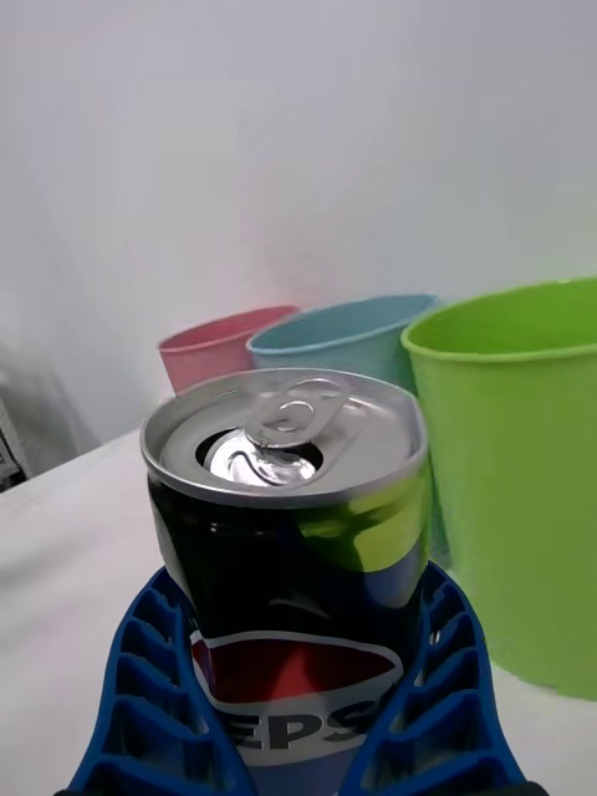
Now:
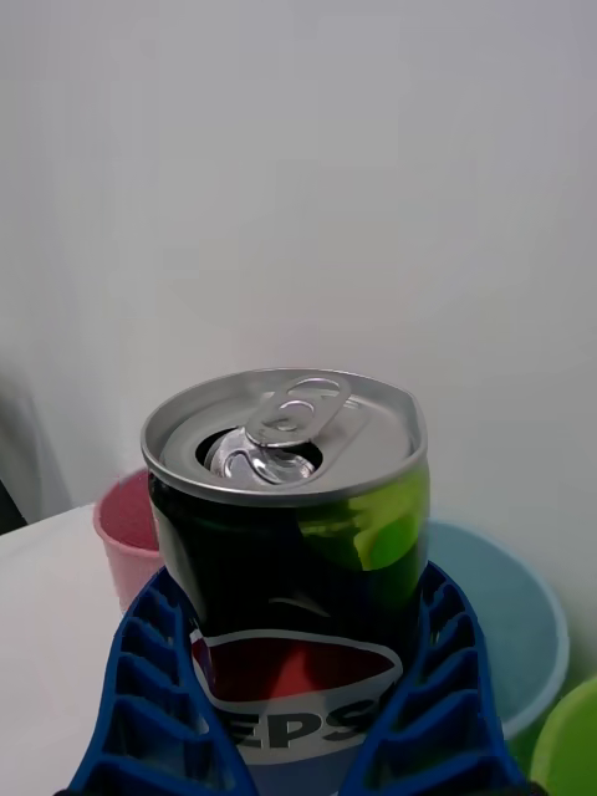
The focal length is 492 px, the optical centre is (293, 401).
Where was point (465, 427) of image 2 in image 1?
[378, 226]
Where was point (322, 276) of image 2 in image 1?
[274, 159]
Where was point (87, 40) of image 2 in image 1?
[66, 32]
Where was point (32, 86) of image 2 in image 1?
[21, 82]
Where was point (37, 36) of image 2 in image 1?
[20, 38]
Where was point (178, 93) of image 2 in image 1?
[149, 56]
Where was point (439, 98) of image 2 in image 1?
[321, 14]
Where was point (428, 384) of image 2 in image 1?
[352, 207]
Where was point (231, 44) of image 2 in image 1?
[183, 9]
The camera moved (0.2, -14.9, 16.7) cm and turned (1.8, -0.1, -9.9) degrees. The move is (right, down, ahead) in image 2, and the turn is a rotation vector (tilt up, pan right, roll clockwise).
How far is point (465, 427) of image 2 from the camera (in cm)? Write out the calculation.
Match in image 1: (378, 226)
Lens distortion: small
Corrected for the turn = (378, 226) rotated by (-1.8, 0.1, 9.9) degrees = (405, 260)
Shift in y = 260 - 427 = -167 px
Pixels from centre = 260 - 401 = -141 px
Depth = (focal length · move down - pixels from centre · move ahead) / shift = (492 · (-14.9) - (-141) · 16.7) / (-167) = (-7330.8 - (-2354.7)) / (-167) = -4976.1 / (-167) = 29.8 cm
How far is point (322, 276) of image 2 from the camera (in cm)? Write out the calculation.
Match in image 1: (274, 159)
Lens distortion: small
Corrected for the turn = (274, 159) rotated by (-1.8, 0.1, 9.9) degrees = (315, 178)
Shift in y = 178 - 276 = -98 px
Pixels from centre = 178 - 401 = -223 px
Depth = (focal length · move down - pixels from centre · move ahead) / shift = (492 · (-14.9) - (-223) · 16.7) / (-98) = (-7330.8 - (-3724.1)) / (-98) = -3606.7 / (-98) = 36.8 cm
